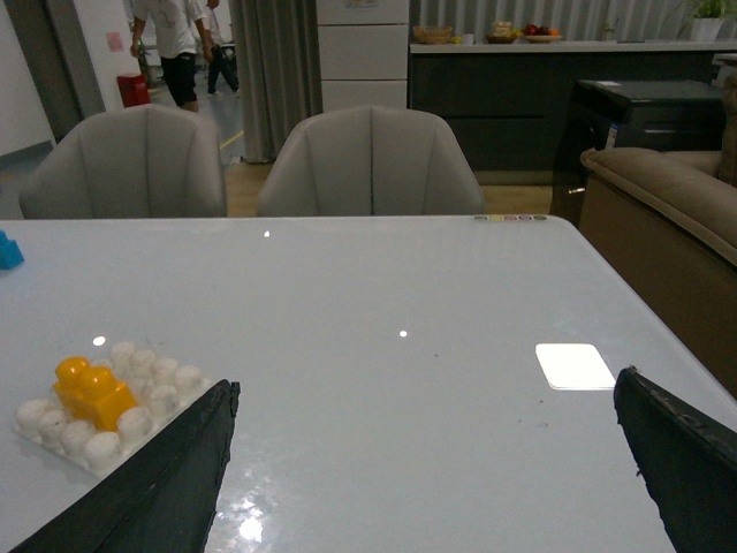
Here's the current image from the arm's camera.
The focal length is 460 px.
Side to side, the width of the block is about 0.071 meters.
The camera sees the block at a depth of 0.387 meters.
